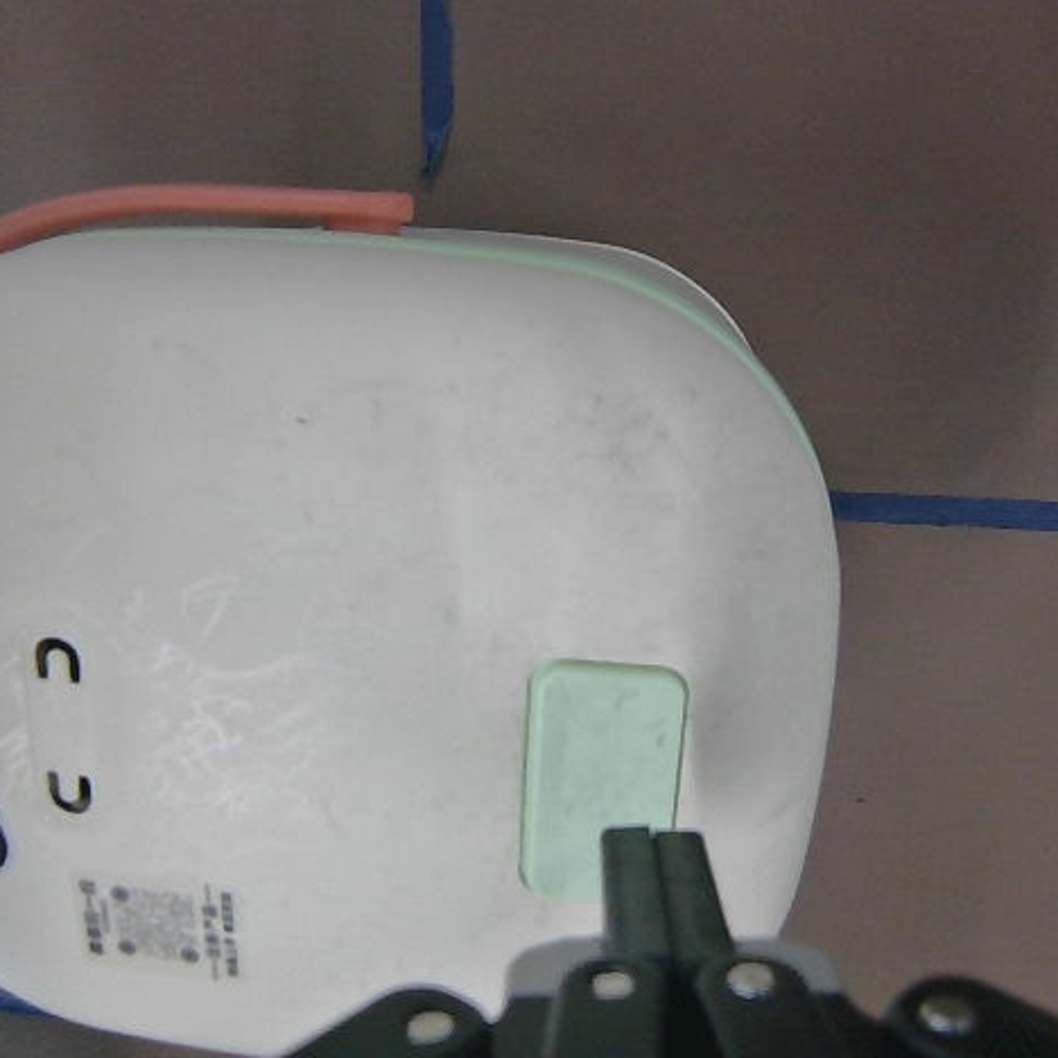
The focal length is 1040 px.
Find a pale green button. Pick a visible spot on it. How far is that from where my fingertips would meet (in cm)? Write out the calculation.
Where the fingertips would meet: pixel (654, 901), depth ≈ 16.0 cm
Pale green button: pixel (606, 720), depth ≈ 16.9 cm
Forward = object depth - fingertip depth = 16.9 - 16.0 = 0.9 cm
Right of the fingertips ≈ -0.7 cm
Down from the fingertips ≈ -2.6 cm
Total distance = √(forward² + right² + down²) = √(0.9² + (-0.7)² + (-2.6)²) = 2.8 cm
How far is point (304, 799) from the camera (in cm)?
17.8
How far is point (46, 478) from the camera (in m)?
0.168
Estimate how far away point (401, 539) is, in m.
0.164
